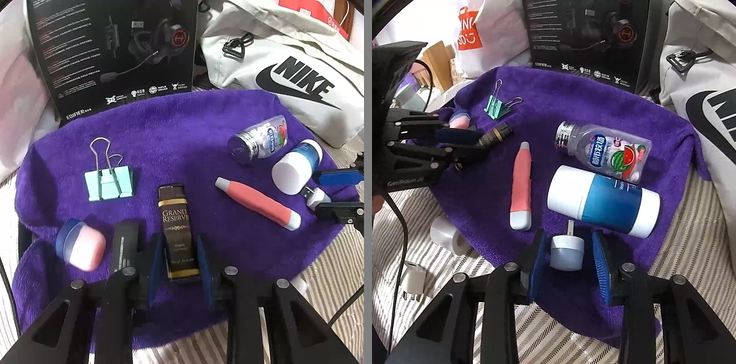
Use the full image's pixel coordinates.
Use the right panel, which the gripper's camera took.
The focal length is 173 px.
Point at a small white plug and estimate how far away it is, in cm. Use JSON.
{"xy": [567, 251], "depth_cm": 10.6}
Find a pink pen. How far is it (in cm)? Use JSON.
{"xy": [520, 185], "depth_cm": 14.2}
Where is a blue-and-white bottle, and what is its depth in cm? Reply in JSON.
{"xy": [603, 201], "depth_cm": 10.8}
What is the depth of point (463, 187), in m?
0.157
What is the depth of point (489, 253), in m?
0.096
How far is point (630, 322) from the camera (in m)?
0.044
